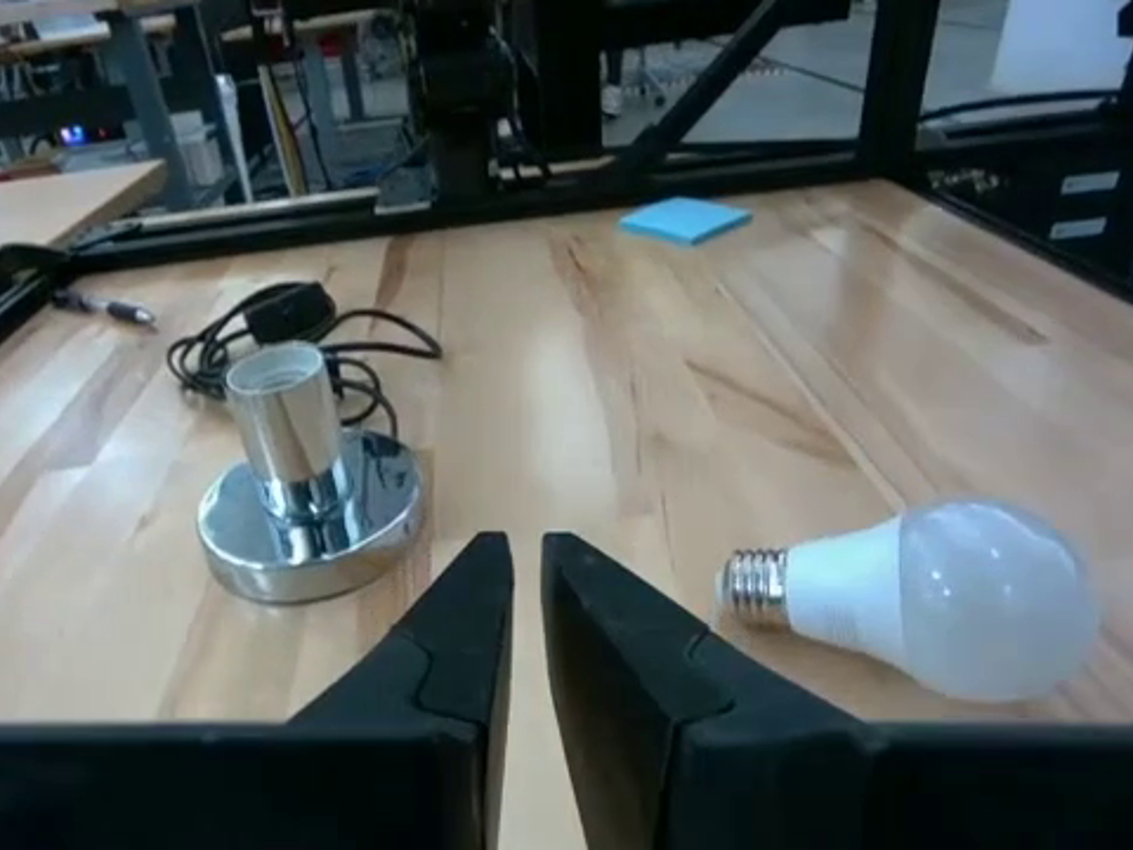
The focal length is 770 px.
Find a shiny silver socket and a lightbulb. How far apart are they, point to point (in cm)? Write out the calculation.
Shiny silver socket: at (312, 511), depth ≈ 30.6 cm
Lightbulb: at (947, 591), depth ≈ 19.6 cm
Difference in the image plane ≈ 18.5 cm
Depth difference = 30.6 - 19.6 = 11.0 cm
Straight-line distance = sqrt(difference in the image plane^2 + depth difference^2) = sqrt(18.5^2 + 11.0^2) = 21.5 cm
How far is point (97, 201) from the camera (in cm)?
91.7
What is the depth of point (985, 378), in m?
0.37
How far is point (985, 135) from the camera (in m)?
0.66
